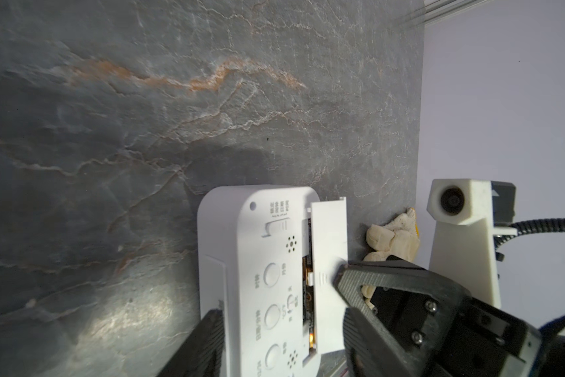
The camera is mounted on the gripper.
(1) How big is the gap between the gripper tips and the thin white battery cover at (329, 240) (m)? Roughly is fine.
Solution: ~0.06 metres.
